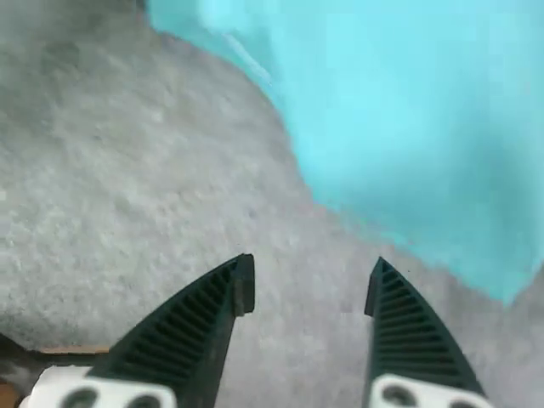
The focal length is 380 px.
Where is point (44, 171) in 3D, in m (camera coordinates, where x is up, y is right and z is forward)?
(0.017, -0.119, 0.195)

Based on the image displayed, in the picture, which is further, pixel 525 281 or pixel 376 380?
pixel 525 281

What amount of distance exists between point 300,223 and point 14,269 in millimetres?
168

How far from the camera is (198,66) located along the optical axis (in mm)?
171

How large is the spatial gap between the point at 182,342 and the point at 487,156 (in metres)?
0.167

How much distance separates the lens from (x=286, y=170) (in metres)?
0.193

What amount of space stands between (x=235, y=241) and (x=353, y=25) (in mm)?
122

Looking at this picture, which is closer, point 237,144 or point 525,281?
point 237,144

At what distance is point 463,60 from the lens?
0.554 ft

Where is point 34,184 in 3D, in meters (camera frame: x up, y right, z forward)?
(0.010, -0.127, 0.198)

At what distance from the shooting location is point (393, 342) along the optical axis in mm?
90

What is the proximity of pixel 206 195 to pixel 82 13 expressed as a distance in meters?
0.096

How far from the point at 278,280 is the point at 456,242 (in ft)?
0.329

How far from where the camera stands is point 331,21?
0.162 meters

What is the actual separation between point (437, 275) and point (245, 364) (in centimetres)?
13.4

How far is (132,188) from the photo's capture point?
0.198 metres

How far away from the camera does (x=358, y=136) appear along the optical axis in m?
0.184

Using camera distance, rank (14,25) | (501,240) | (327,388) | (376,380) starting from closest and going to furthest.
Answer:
(376,380) → (14,25) → (501,240) → (327,388)

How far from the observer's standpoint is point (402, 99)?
0.176 meters

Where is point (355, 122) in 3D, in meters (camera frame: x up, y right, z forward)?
(0.038, 0.036, 0.181)

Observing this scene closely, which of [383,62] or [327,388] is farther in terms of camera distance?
[327,388]

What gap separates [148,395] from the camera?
0.232 ft

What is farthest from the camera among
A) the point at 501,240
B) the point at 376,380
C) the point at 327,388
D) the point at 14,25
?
the point at 327,388
